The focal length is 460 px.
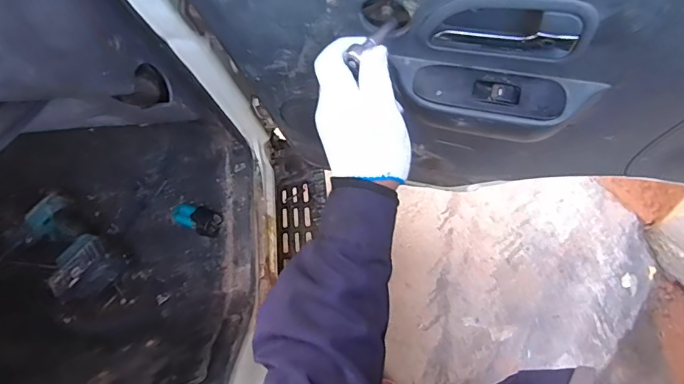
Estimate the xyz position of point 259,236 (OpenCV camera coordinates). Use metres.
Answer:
(-0.164, 0.088, 0.949)

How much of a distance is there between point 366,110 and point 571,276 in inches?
46.16

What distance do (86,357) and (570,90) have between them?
2.844ft

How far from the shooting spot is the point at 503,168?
0.710 m

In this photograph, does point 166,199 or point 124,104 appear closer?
point 124,104

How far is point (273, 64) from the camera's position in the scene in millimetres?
551

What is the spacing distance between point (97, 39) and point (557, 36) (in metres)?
0.485

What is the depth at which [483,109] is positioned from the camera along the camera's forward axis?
1.459 feet

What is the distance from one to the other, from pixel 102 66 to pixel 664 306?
163.6 cm

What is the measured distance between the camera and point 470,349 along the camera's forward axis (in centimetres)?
140.7

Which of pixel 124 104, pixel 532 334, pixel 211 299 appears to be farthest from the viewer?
pixel 532 334

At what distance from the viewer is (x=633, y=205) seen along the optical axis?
1.310 metres

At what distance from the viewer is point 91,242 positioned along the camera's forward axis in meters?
0.840

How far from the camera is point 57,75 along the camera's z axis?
0.473 metres

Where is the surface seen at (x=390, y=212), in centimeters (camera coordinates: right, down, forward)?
(4.7, 1.9, 43.2)

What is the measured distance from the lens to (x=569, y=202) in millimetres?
1360

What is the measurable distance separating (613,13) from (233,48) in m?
0.399

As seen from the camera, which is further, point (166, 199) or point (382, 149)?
point (166, 199)

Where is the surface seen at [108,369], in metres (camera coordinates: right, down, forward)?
(-0.376, 0.287, 0.781)

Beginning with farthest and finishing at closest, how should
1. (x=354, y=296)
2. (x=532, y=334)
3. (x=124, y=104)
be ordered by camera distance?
(x=532, y=334), (x=124, y=104), (x=354, y=296)

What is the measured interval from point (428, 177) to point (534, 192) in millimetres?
728

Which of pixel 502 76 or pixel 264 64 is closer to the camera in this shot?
pixel 502 76

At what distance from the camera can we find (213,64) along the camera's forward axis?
0.735 meters
